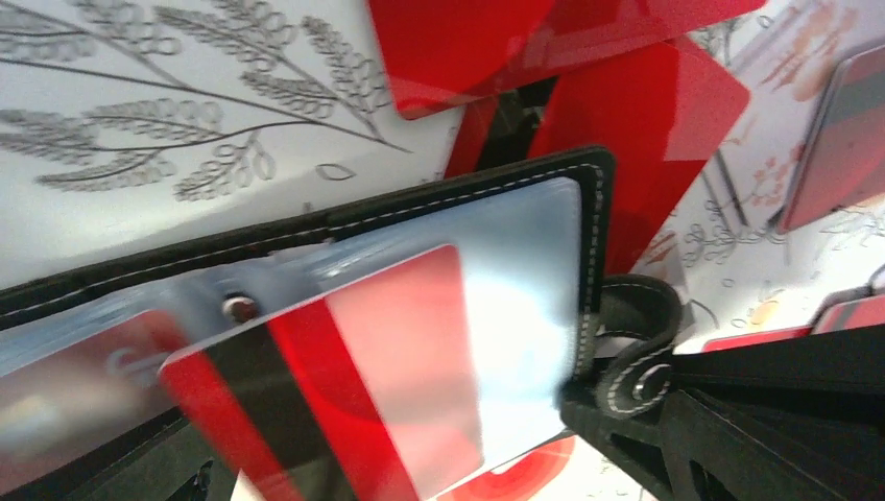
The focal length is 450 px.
What's the depth of the striped card at pixel column 354, row 387 in this frame?
3.7 inches.
With depth held fixed, what translation aligns the gripper with the striped card at pixel column 354, row 387?
0.8 inches to the left / 0.2 inches up.
